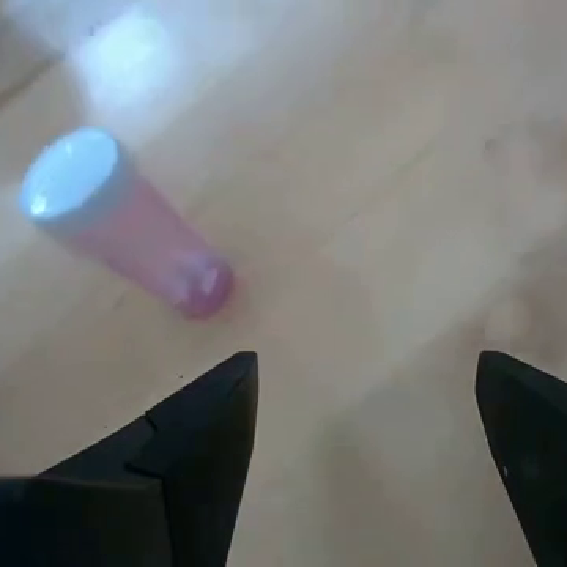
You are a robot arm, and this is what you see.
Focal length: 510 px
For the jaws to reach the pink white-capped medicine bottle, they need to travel six centimetres to the left, three centimetres up and one centimetre forward.
